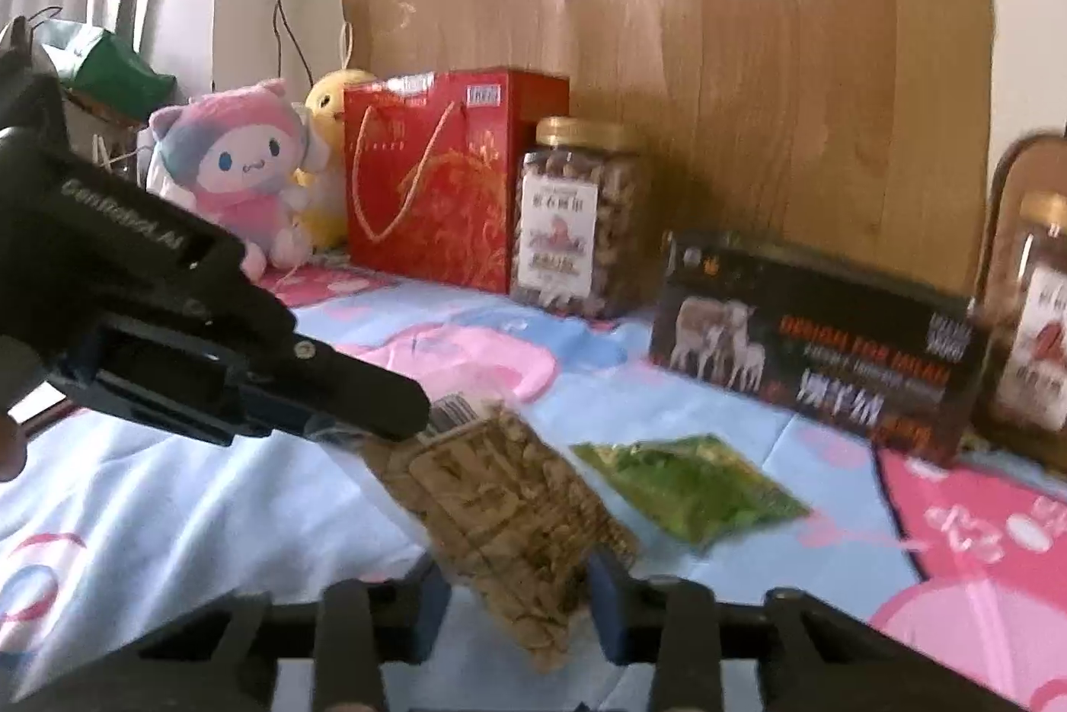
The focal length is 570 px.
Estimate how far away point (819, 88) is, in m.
0.36
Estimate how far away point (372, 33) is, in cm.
59.1
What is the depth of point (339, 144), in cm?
51.8
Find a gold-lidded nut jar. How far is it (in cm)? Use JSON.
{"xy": [583, 181], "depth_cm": 39.0}
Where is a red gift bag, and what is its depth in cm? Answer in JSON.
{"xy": [436, 146], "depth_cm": 44.7}
